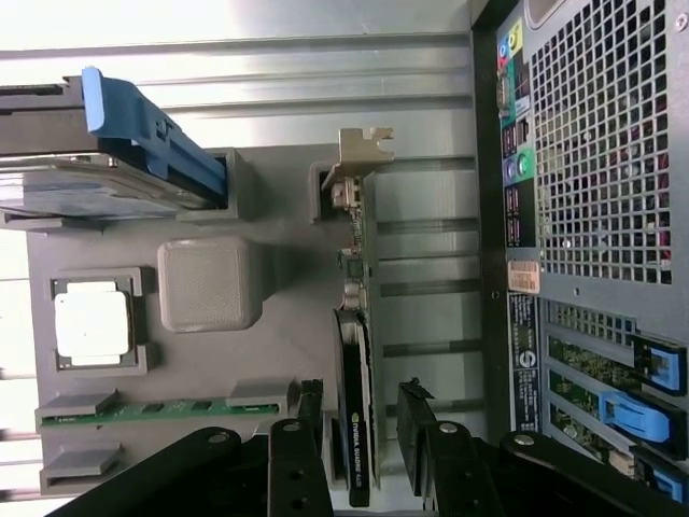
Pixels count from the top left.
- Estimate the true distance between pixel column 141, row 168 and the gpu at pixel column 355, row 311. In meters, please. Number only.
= 0.111
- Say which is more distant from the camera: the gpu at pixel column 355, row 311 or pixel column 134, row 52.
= pixel column 134, row 52
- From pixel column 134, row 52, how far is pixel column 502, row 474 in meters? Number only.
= 0.302
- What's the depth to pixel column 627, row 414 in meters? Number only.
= 0.147
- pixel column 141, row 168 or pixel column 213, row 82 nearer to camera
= pixel column 141, row 168
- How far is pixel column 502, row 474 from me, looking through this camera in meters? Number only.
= 0.095
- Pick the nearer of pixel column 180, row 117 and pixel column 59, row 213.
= pixel column 59, row 213
